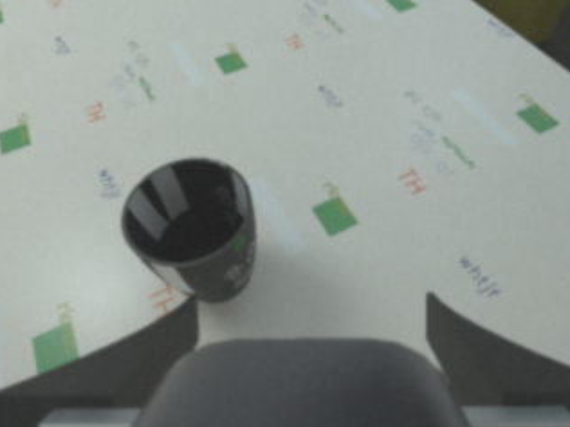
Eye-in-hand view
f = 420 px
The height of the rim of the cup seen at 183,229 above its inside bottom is 7 centimeters.
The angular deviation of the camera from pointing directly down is 32 degrees.
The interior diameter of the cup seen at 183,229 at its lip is 5 centimeters.
